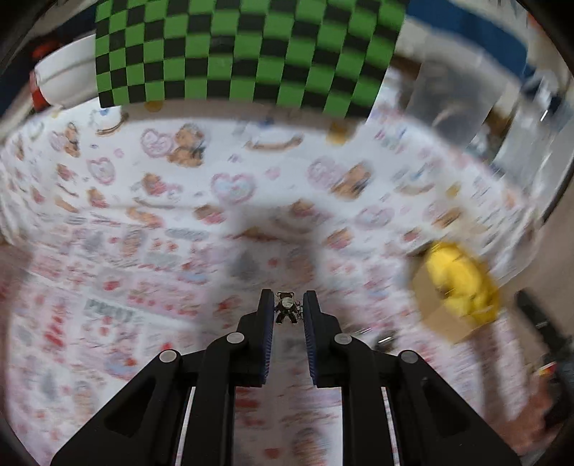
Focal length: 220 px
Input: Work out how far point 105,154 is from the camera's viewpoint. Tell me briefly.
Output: The range from the camera to point 105,154 is 5.1 in.
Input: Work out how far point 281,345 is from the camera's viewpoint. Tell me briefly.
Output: The range from the camera to point 281,345 is 5.8 in.
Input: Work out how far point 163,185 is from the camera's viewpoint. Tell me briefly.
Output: The range from the camera to point 163,185 is 6.4 in.
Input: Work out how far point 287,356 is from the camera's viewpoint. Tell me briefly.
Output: The range from the camera to point 287,356 is 5.6 in.
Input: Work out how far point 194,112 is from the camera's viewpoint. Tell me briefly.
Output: The range from the camera to point 194,112 is 4.7 in.
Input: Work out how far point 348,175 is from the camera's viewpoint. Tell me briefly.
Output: The range from the camera to point 348,175 is 6.3 in.
